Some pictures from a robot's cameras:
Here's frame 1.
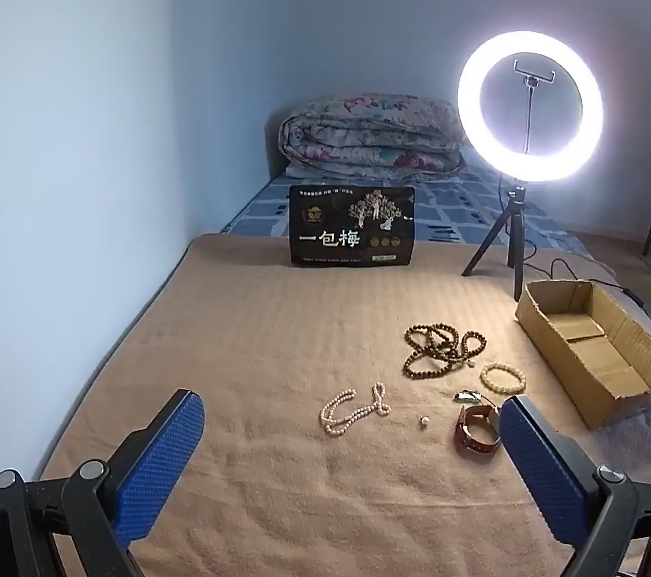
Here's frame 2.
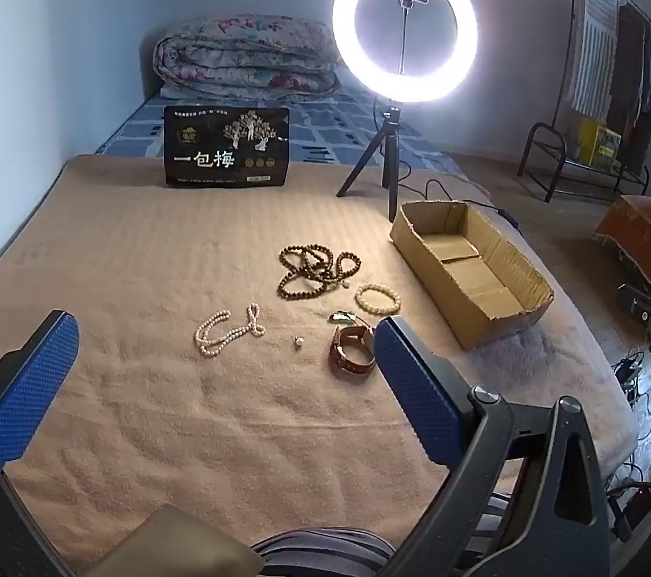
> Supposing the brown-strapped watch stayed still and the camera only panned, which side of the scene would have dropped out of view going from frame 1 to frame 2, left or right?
left
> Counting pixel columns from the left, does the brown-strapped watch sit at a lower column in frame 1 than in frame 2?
no
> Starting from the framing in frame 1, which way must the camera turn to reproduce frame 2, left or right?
right
